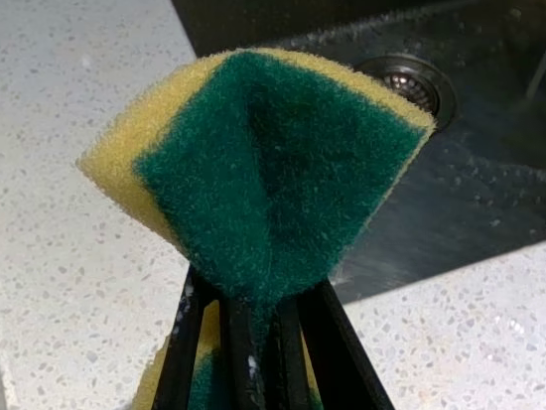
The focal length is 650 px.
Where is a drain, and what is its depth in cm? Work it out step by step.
Location: (405, 72)
Opposite edges: (380, 56), (454, 110)
Size in pixels = sqrt((454 - 380)^2 + (110 - 56)^2) = 92 px
True size ≈ 9.7 cm
Distance from the camera = focal length * true size / size in pixels = 650 * 9.7 / 92 = 68.5 cm
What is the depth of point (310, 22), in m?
0.70
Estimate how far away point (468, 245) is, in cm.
58.9
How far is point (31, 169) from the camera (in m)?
0.37
